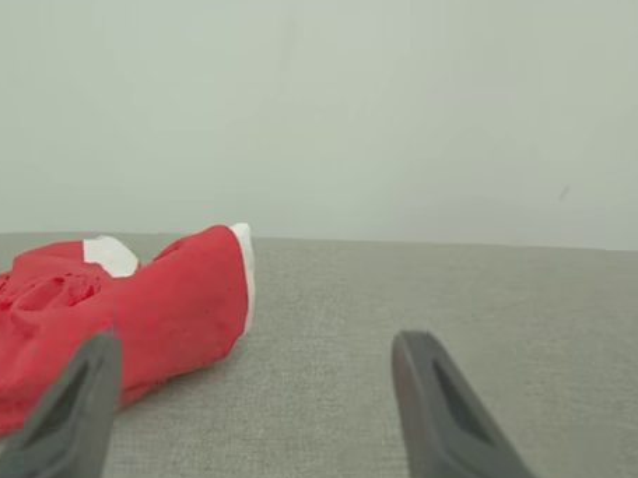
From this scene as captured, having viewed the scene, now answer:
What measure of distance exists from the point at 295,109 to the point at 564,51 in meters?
0.244

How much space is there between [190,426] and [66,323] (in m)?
0.070

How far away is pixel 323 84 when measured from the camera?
0.650m

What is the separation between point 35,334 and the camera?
0.271 m

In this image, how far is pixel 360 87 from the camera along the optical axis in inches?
25.69

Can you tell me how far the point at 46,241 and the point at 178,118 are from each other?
0.185 meters

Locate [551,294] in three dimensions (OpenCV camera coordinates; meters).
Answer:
(0.142, 0.035, 0.427)

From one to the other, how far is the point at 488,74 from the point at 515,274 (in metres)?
0.265

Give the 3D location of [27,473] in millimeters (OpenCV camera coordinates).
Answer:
(-34, 28, 75)

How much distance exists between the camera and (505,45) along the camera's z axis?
650 millimetres

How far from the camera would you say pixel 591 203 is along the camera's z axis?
701 millimetres

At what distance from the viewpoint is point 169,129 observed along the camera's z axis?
2.143 ft

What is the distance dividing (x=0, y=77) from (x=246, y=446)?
502 mm

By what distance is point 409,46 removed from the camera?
64.4 cm

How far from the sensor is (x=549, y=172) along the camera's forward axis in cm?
68.8

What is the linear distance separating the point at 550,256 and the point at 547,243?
0.754 feet

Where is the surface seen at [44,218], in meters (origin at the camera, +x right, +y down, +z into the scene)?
(-0.277, -0.021, 0.673)

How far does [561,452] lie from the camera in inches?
11.32
